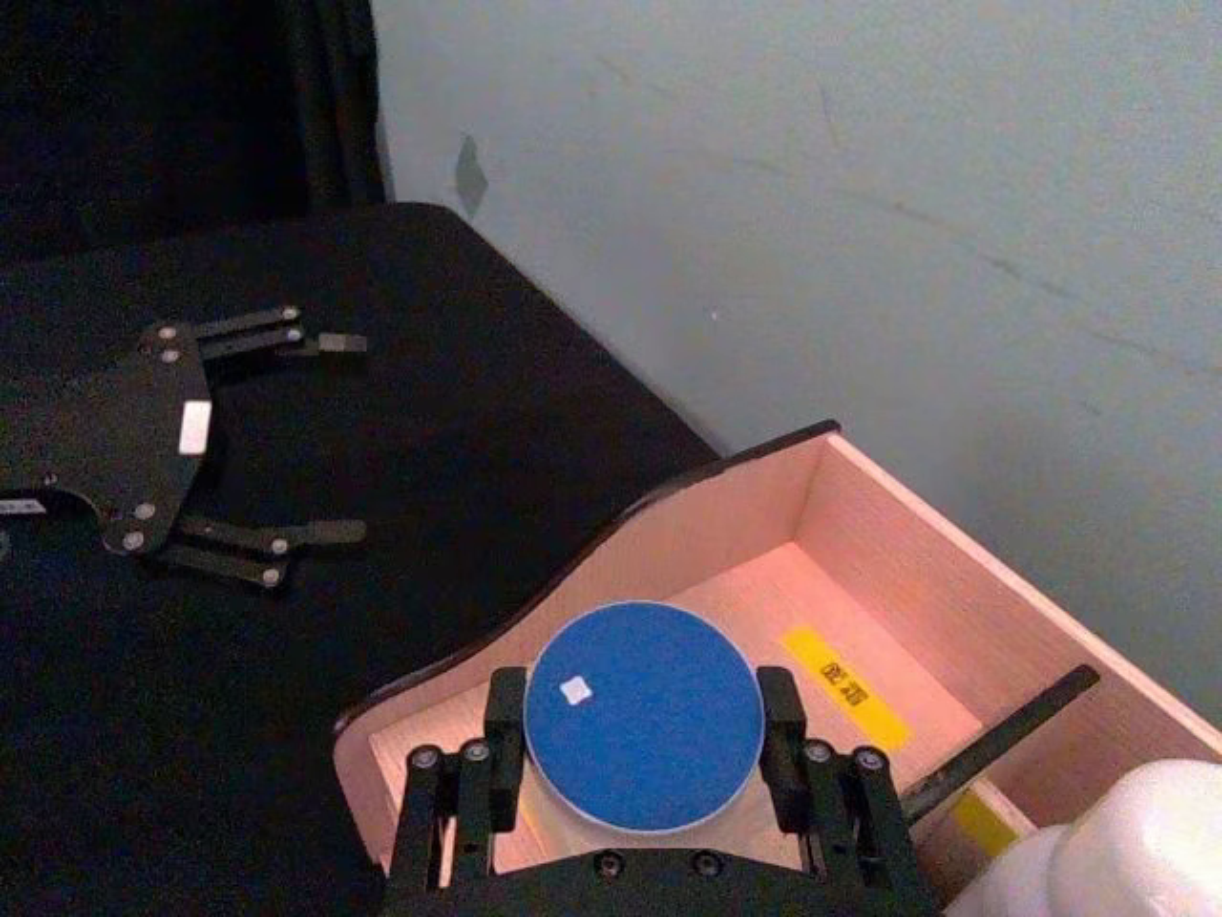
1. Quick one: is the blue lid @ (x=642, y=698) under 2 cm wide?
no
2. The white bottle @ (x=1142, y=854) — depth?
10.6 cm
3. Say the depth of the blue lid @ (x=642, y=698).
15.2 cm
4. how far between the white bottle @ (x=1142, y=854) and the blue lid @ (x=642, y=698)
8.3 cm
